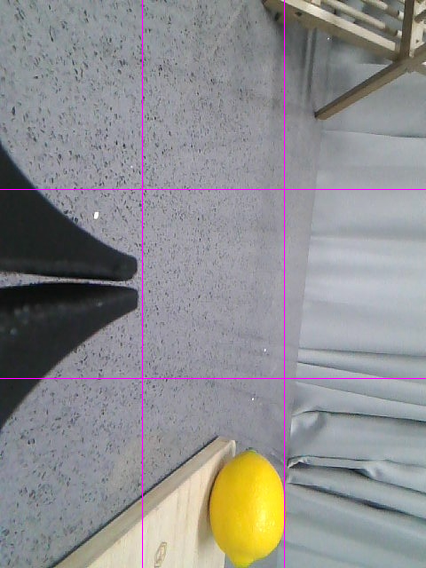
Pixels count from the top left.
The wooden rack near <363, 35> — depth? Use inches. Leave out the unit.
19.2
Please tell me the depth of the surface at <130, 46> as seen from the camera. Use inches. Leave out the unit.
10.3
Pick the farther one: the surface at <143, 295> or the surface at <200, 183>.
surface at <200, 183>
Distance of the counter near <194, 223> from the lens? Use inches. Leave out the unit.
14.1
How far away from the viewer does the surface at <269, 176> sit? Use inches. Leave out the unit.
20.6
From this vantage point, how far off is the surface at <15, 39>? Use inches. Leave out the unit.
7.4
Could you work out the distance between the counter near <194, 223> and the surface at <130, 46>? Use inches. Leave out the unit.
5.3
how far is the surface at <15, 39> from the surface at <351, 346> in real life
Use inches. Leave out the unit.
25.7
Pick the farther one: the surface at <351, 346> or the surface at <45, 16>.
surface at <351, 346>
